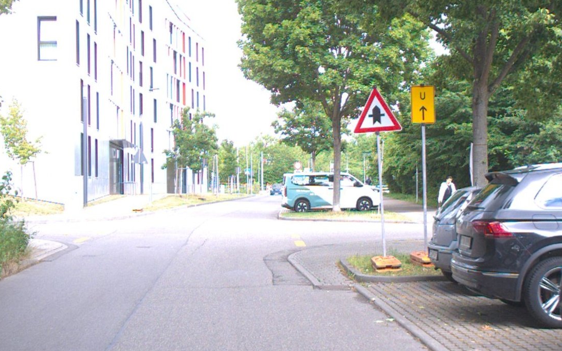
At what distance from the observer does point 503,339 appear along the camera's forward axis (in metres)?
8.08

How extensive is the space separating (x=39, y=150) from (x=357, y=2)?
2775 centimetres

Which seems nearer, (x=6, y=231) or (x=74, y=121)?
(x=6, y=231)

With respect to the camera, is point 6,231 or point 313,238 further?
point 313,238

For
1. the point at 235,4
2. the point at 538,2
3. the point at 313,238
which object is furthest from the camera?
the point at 235,4

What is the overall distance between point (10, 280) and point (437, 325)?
6.98m

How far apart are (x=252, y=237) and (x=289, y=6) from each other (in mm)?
13145

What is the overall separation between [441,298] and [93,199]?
130 ft

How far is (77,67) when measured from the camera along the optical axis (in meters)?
43.3

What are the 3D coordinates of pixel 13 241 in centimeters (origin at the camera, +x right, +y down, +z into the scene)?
(-442, 104, 1356)

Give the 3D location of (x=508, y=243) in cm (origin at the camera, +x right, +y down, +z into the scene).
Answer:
(237, 67, 876)

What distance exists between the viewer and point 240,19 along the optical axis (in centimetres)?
3645

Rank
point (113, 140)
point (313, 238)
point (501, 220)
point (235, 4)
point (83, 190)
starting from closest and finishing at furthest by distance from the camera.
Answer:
point (501, 220) < point (313, 238) < point (235, 4) < point (83, 190) < point (113, 140)

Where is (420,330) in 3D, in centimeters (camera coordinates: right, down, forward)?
(145, 154, 873)

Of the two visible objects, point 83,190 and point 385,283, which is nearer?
point 385,283

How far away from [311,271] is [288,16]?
23.2 metres

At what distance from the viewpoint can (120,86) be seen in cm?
6326

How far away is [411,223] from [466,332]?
21.0 m

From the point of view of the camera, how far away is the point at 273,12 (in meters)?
34.1

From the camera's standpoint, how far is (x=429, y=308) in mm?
10387

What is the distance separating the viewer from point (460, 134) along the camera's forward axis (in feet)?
123

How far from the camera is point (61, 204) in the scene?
42436 millimetres

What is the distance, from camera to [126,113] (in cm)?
6561
